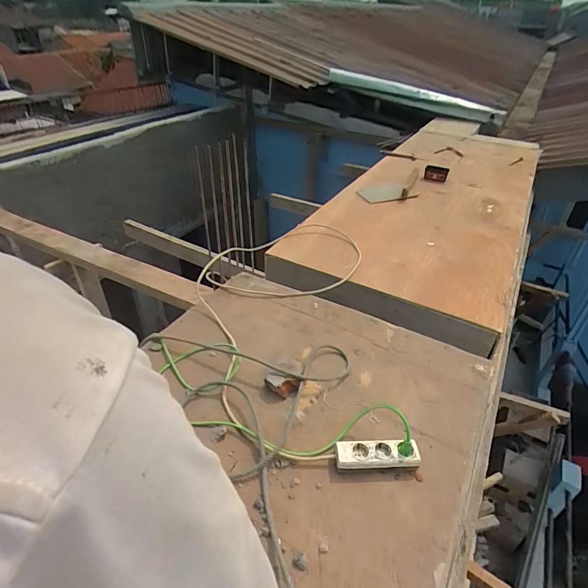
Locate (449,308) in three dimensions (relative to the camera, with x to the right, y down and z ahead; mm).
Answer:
(551, 50, 1364)

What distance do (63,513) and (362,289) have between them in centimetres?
135.2

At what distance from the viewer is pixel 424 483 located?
33.51 inches

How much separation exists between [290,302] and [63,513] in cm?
123.3

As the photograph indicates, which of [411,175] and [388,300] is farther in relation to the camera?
[411,175]

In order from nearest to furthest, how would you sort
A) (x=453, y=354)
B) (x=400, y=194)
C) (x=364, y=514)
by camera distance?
(x=364, y=514)
(x=453, y=354)
(x=400, y=194)

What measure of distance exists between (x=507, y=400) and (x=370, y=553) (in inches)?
51.08

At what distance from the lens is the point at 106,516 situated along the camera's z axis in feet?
0.39

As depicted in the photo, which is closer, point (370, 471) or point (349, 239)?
point (370, 471)

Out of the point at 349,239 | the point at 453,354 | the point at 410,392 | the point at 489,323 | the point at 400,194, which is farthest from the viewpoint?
the point at 400,194

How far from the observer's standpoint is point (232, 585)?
0.19m

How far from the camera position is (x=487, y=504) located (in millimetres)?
2215

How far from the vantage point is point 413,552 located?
73.9 centimetres

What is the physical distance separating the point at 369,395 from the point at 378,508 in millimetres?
287

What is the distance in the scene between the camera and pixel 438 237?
5.648ft

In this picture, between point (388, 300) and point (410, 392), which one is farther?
point (388, 300)

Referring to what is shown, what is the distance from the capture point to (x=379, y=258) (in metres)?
1.54

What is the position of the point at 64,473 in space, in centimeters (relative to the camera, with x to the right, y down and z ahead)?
(-6.3, 4.9, 10.5)

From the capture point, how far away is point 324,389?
1038 mm

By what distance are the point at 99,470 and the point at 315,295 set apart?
124.8 centimetres

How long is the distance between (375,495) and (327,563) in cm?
16.8

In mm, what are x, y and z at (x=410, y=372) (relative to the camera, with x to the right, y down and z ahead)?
(334, 224, 1101)

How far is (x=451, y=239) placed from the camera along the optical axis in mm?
1695
